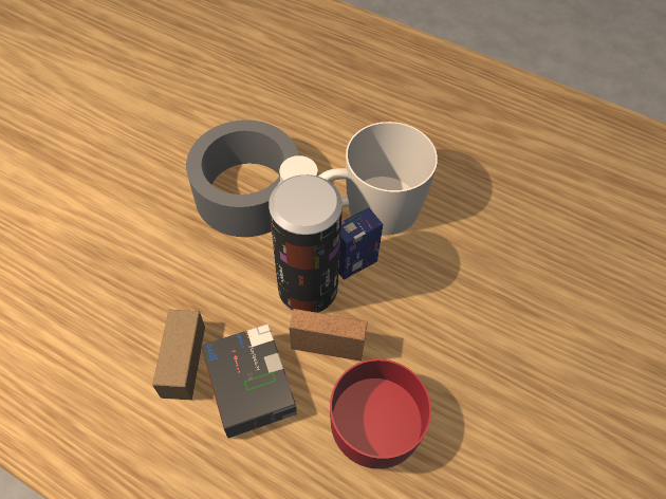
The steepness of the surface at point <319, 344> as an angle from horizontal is 90 degrees.
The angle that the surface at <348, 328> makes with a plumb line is 90 degrees.
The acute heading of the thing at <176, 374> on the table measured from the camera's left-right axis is 87 degrees.
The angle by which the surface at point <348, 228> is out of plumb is 90 degrees.
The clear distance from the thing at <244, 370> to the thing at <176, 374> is 0.5 centimetres.
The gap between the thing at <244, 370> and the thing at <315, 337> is 1.3 centimetres.
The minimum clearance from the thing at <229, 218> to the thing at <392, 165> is 1.7 centimetres.
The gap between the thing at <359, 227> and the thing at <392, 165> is 1.1 centimetres.
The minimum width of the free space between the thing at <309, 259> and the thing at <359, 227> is 0.6 centimetres.
